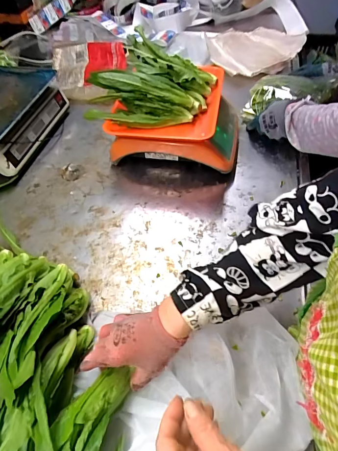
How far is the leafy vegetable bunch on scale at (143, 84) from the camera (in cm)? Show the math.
Edge pixels: (87, 78), (216, 78)
Actual span: about 28.2 cm
Span in the image = 216 - 87 = 129 px
Focal length: about 290 px
Depth = focal length * actual span / span in the image = 290 * 28.2 / 129 = 63.4 cm
